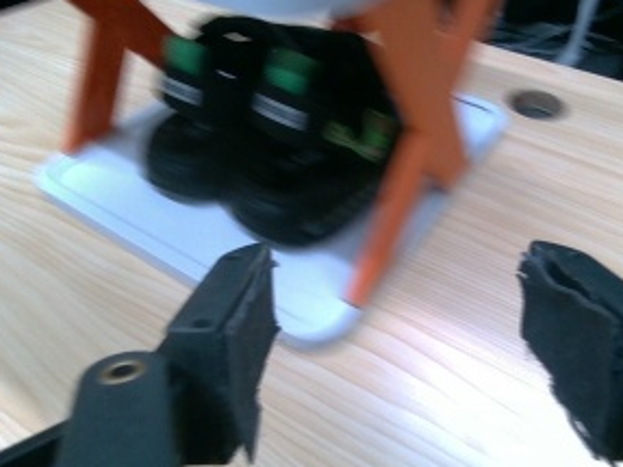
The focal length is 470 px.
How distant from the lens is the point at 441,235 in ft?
0.943

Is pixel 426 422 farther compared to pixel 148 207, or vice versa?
pixel 148 207

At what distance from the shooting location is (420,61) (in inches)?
8.27

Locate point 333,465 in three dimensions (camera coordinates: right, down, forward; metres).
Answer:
(0.010, 0.099, 0.199)

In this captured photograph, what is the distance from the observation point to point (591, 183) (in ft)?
1.023

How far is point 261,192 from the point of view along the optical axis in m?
0.267

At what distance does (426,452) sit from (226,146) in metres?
0.207

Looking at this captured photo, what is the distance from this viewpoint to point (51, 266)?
0.289 meters

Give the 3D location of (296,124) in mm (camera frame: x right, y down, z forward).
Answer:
(-7, -55, 243)

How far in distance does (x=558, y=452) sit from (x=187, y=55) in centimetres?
26.6

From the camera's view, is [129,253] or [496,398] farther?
[129,253]

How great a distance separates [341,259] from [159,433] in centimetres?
21.6

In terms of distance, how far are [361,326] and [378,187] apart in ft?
0.292

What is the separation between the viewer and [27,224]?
12.38 inches

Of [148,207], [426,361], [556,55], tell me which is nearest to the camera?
[426,361]

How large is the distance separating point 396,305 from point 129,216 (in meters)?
0.173

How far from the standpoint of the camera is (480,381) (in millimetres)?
220

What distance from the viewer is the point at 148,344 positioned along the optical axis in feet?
0.813

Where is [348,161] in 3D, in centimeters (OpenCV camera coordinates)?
(2.2, -4.2, 27.6)

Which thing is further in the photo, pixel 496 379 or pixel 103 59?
pixel 103 59

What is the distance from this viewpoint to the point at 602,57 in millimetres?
1553

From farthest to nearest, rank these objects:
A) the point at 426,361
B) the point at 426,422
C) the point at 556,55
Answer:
the point at 556,55 > the point at 426,361 > the point at 426,422

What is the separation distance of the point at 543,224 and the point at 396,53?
16.0 centimetres
